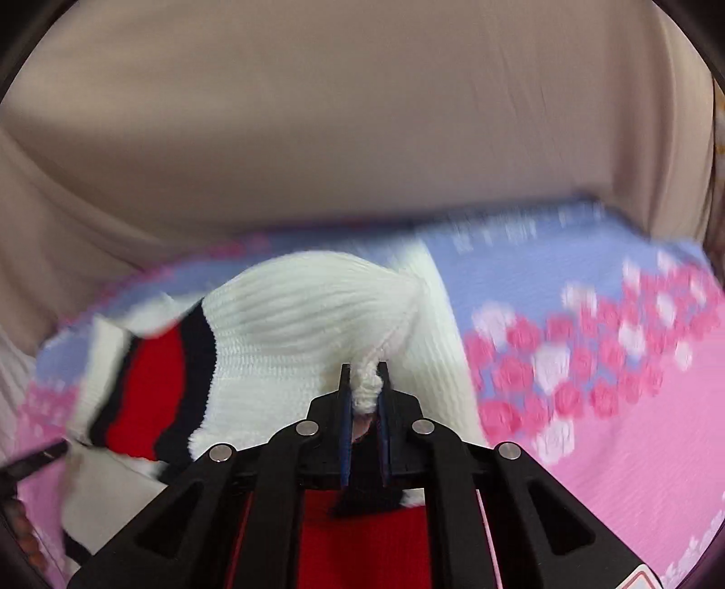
How far does the camera sit from the sweater at pixel <295, 326>? Reply in plain English.

The camera is 0.161 m from the sweater at pixel <295, 326>.

I'd like the distance from the camera to the spot at <202, 290>. Reply in plain English.

The spot at <202, 290> sits about 0.335 m away.

Find the depth of the spot at <246, 171>. Reply in plain English.

Roughly 0.225 m.

Tell me how far into the scene the spot at <524, 219> sits, measured from the camera. Reply in plain English.

0.276 m.

Can you tell me which is farther away, the spot at <462, 219> or the spot at <195, 238>? Reply in plain English.

The spot at <195, 238> is deeper.

Checking: how far is the spot at <535, 261> from my camera right now? Reply in plain English.

The spot at <535, 261> sits about 0.237 m away.

Not the pixel distance, the real one: how far is the spot at <202, 290> from the sweater at pixel <295, 326>? Reply in plain English.

Somewhere around 0.250 m.

Need depth of the spot at <197, 92> from the camera. Reply in plain English.

Around 0.141 m.

